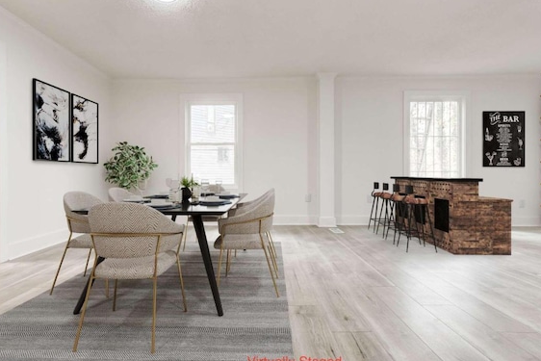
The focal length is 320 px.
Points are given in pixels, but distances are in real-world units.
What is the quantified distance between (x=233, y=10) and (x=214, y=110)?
302 centimetres

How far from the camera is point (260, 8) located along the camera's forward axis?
3829 mm

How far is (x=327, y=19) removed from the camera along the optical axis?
4.09 meters

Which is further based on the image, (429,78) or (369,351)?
(429,78)

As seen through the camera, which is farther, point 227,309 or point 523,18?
point 523,18

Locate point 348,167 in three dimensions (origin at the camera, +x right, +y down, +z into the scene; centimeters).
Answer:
(162, -28, 656)

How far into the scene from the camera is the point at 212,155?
6.76 m

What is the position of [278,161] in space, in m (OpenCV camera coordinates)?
(0.18, -0.39, 6.62)

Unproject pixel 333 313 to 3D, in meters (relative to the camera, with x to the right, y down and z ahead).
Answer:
(0.45, 0.94, 2.25)

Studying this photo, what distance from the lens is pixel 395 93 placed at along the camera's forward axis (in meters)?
6.51

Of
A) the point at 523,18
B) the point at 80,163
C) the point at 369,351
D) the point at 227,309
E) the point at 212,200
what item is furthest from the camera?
the point at 80,163

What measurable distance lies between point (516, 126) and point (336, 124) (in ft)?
11.9

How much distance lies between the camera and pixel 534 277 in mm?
3004

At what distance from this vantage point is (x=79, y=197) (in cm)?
288

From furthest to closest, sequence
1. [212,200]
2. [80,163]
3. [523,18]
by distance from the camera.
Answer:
[80,163] > [523,18] > [212,200]

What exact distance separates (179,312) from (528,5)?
4964mm

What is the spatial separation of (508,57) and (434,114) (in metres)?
1.56

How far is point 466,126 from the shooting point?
252 inches

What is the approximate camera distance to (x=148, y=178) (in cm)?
678

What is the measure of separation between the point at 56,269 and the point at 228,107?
14.1 ft

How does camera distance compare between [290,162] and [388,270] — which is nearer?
[388,270]

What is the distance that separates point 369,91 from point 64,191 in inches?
227

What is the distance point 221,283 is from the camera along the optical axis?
2.95m
